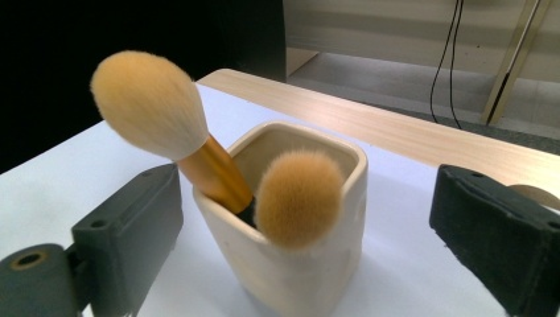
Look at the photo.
<question>0.36 in wide hole, the gold ferrule pass or not
Yes or no?</question>
<answer>No.</answer>
<question>I'm curious how wide the makeup brush seen at (297,205) is. I need it in inches. Just the number.</question>
<answer>1.1</answer>
<question>Range to the makeup brush seen at (297,205) in inches? Just the number.</question>
<answer>3.6</answer>
